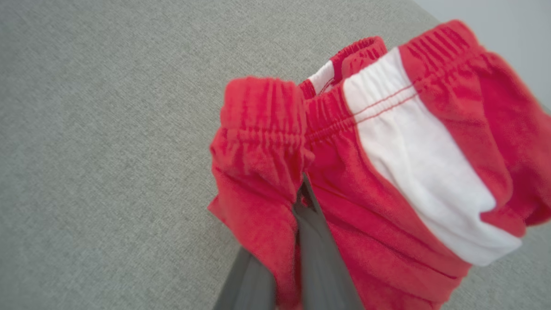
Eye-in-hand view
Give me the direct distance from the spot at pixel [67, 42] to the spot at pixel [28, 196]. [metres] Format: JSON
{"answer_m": 0.11}
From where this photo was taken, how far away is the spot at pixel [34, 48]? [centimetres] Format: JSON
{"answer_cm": 15}
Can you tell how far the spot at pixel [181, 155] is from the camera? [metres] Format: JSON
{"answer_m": 0.14}
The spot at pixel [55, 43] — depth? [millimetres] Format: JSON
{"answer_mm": 156}
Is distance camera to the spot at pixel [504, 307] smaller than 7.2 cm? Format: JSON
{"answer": false}
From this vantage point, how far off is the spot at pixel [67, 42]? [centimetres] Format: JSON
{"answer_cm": 16}
